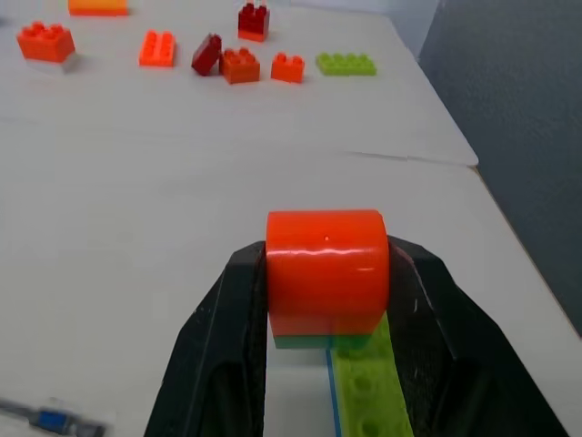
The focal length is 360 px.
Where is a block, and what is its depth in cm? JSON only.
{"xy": [287, 68], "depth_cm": 36.7}
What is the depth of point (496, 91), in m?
0.57
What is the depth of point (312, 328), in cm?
9.8
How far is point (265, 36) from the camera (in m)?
0.45
